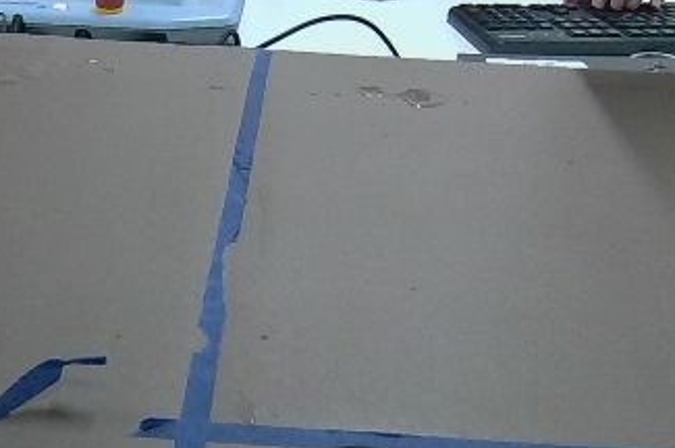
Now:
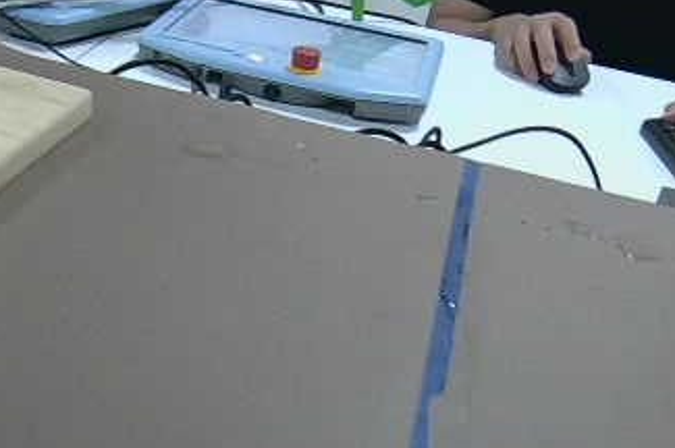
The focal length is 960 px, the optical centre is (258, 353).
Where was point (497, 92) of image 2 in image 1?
[312, 5]
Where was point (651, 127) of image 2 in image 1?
[455, 12]
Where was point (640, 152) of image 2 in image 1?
[446, 35]
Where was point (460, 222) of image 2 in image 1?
[251, 101]
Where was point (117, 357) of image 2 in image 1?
out of view
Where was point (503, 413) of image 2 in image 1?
[295, 247]
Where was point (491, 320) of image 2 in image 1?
[282, 175]
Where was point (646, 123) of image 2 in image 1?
[452, 9]
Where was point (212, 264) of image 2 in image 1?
[6, 170]
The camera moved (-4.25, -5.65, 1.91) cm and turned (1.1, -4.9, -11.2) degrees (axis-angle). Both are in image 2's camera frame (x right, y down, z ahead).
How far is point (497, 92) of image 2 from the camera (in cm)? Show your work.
In image 1: (312, 5)
Lens distortion: small
Without the rotation = (312, 5) rotated by (-1.1, 4.9, 11.2) degrees = (459, 47)
Shift in y = 47 - 92 = -45 px
Pixels from centre = 47 - 353 = -306 px
Depth = (focal length * move down - pixels from centre * move ahead) / shift = (960 * (-5.65) - (-306) * 1.91) / (-45) = (-5424 - (-584.46)) / (-45) = -4839.54 / (-45) = 107.5 cm
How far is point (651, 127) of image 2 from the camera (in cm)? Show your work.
In image 1: (455, 12)
Lens distortion: small
Without the rotation = (455, 12) rotated by (-1.1, 4.9, 11.2) degrees = (603, 78)
Shift in y = 78 - 127 = -49 px
Pixels from centre = 78 - 353 = -275 px
Depth = (focal length * move down - pixels from centre * move ahead) / shift = (960 * (-5.65) - (-275) * 1.91) / (-49) = (-5424 - (-525.25)) / (-49) = -4898.75 / (-49) = 100.0 cm
